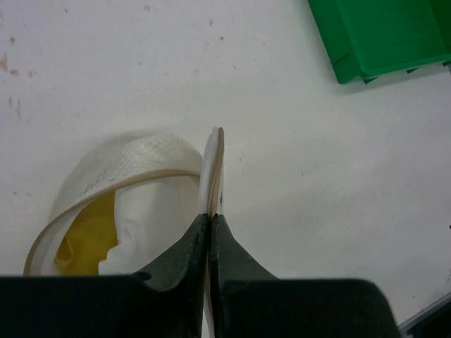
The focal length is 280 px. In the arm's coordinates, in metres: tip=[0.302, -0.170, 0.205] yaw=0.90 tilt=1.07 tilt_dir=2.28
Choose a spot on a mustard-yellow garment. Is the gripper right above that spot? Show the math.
Mustard-yellow garment: pixel (91, 235)
Spot straight below the gripper: (167, 221)
Error right in the picture ≈ -0.080 m
Error up in the picture ≈ -0.015 m
Picture right, in the arm's axes = (cos(yaw), sin(yaw)) = (cos(0.90), sin(0.90)) = (0.622, 0.783)
Picture up, in the arm's axes = (-sin(yaw), cos(yaw)) = (-0.783, 0.622)
Move = error right × picture right + error up × picture up = -0.080 × (0.622, 0.783) + (-0.015) × (-0.783, 0.622) = (-0.038, -0.072) m
New position = tip + move = (0.302, -0.170) + (-0.038, -0.072) = (0.264, -0.242) m
Distance to move = √((-0.038)² + (-0.072)²) = 0.081 m
Lined up (within 0.02 m)? 0.081 ≥ 0.02, so no
